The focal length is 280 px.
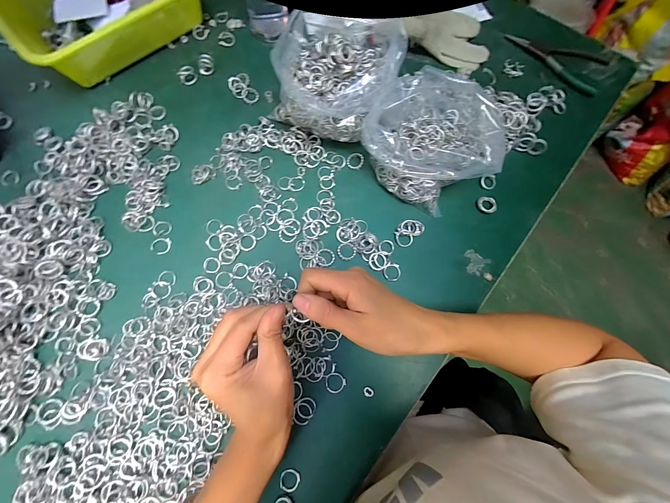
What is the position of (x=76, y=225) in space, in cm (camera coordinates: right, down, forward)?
(-33.4, -3.4, 36.4)

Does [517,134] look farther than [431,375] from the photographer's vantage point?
Yes

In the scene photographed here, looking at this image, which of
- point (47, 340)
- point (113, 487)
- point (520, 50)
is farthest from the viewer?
point (520, 50)

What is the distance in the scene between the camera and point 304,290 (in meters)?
0.224

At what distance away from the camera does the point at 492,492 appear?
186 millimetres

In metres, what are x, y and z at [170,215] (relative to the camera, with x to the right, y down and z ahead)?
(-0.221, -0.049, 0.377)

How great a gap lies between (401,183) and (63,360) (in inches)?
18.02

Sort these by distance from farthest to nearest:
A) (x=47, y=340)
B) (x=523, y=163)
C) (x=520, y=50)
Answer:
(x=520, y=50)
(x=523, y=163)
(x=47, y=340)

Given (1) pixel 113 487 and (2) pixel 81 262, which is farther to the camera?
(2) pixel 81 262

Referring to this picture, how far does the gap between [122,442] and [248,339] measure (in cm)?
23.3

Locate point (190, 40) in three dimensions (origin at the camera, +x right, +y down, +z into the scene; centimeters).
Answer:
(-23.5, -34.3, 45.8)

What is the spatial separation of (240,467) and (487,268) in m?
0.340

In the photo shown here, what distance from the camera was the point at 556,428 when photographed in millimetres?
218

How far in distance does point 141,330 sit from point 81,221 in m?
0.169

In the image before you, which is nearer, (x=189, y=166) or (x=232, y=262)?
(x=232, y=262)

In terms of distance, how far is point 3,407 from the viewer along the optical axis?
0.305 metres

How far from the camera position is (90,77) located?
409 millimetres

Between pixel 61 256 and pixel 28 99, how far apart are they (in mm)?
261

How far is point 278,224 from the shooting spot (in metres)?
0.374

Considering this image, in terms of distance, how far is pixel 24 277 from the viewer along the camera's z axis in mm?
337

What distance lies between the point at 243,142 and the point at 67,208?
241 mm

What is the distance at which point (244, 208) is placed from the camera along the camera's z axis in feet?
1.250

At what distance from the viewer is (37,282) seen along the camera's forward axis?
333 millimetres
